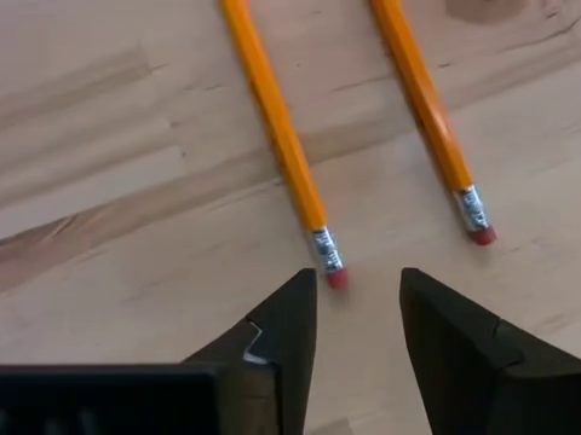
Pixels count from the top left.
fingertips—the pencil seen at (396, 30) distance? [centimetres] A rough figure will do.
8
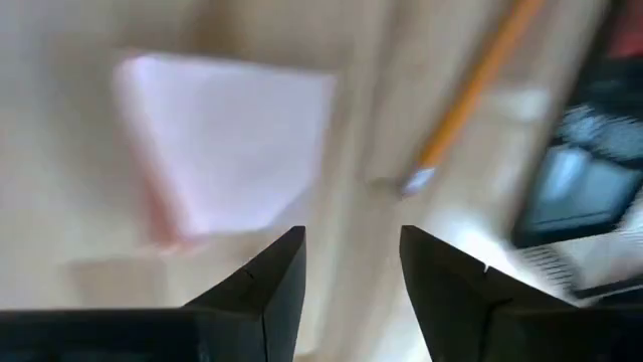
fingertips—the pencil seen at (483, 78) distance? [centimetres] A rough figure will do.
11
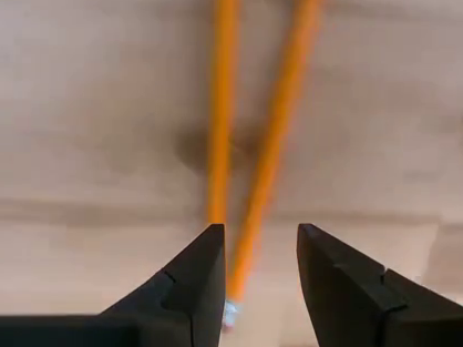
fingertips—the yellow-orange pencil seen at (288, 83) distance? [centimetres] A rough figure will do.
5
